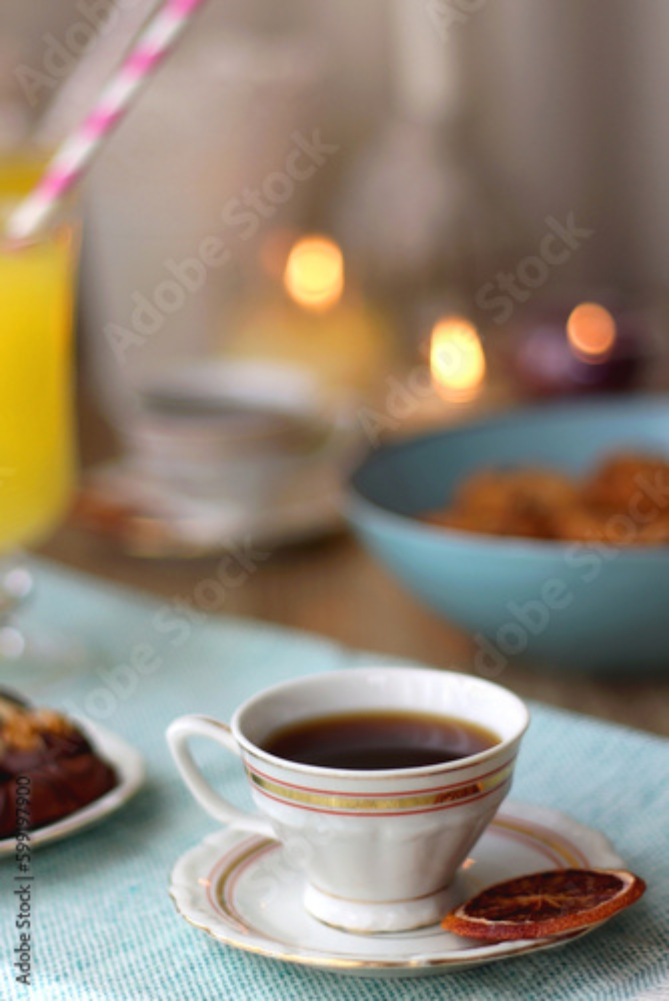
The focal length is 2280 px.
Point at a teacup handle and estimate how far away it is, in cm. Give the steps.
Location: (199, 779)
Edge pixels: (179, 717), (255, 833)
Span in the image = sqrt((255 - 179)^2 + (833 - 717)^2) = 139 px
Real span: about 3.9 cm
Distance from the camera = focal length * real span / span in the image = 2280 * 3.9 / 139 = 64.0 cm
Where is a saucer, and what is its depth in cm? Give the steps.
Location: (283, 927)
Edge pixels: (179, 911), (619, 863)
Span in the image = sqrt((619 - 179)^2 + (911 - 863)^2) = 443 px
Real span: about 12.2 cm
Distance from the camera = focal length * real span / span in the image = 2280 * 12.2 / 443 = 62.8 cm
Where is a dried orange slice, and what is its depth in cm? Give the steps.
Location: (545, 903)
Edge pixels: (441, 925), (643, 883)
Span in the image = sqrt((643 - 441)^2 + (925 - 883)^2) = 206 px
Real span: about 5.4 cm
Distance from the camera = focal length * real span / span in the image = 2280 * 5.4 / 206 = 59.8 cm
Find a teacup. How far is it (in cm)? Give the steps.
Location: (367, 811)
Edge pixels: (183, 775), (499, 803)
Span in the image = sqrt((499 - 183)^2 + (803 - 775)^2) = 317 px
Real span: about 8.4 cm
Distance from the camera = focal length * real span / span in the image = 2280 * 8.4 / 317 = 60.4 cm
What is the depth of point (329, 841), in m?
0.601
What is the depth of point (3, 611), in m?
0.907
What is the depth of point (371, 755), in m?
0.634
